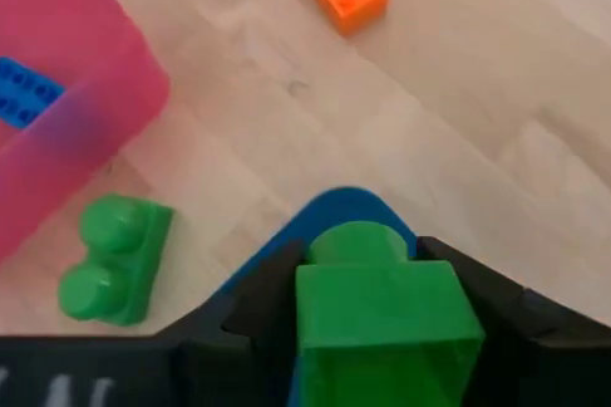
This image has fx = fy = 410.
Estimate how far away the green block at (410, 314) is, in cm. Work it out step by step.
Real size ≈ 3.2 cm
Endpoints: (296, 314), (476, 314)
Apparent size = 476 - 296 = 180 px
Distance = focal length · real size / apparent size = 410 · 3.2 / 180 = 7.3 cm
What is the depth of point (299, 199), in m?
0.217
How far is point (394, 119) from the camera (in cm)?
22.2
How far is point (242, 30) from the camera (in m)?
0.241
